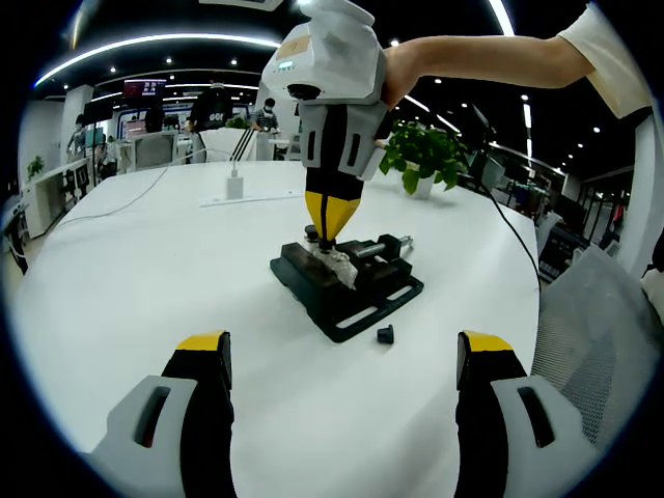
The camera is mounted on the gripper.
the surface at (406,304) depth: 24.8 centimetres
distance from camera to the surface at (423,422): 11.5 centimetres
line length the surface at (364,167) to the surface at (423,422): 20.5 centimetres
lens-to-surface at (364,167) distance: 16.3 centimetres
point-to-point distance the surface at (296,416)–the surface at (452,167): 82.3 centimetres
